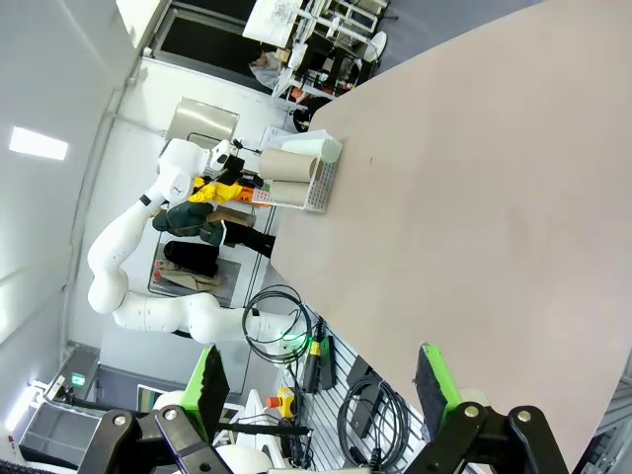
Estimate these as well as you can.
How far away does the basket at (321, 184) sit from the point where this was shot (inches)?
35.2 inches

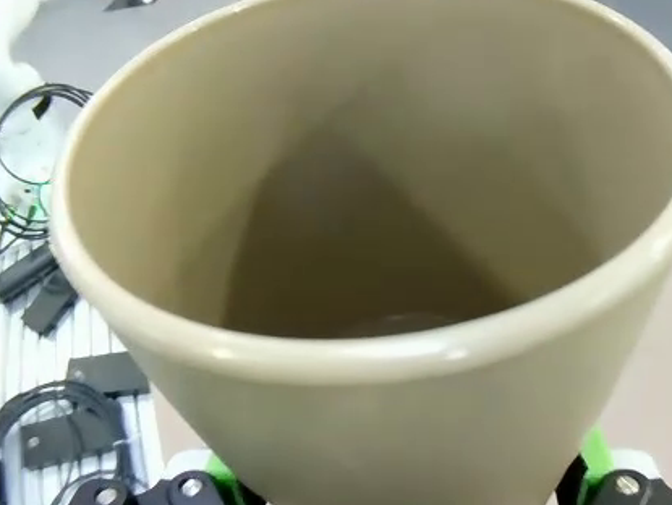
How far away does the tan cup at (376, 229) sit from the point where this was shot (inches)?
5.7 inches

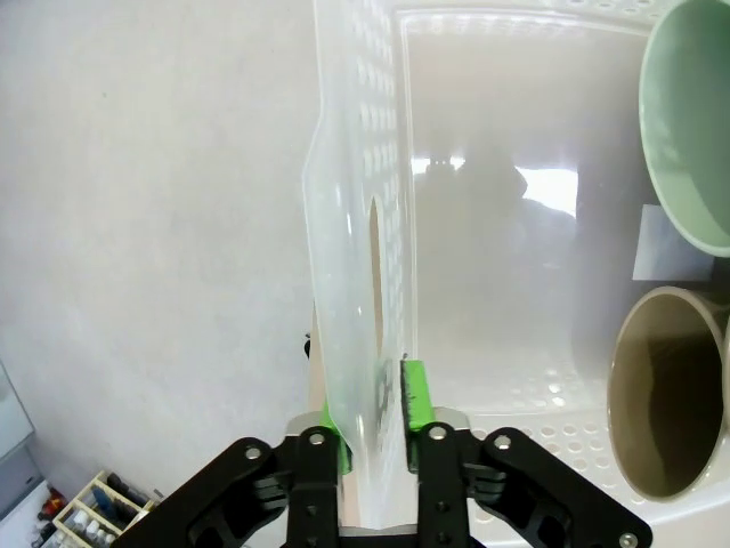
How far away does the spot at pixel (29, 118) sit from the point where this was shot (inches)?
52.9 inches

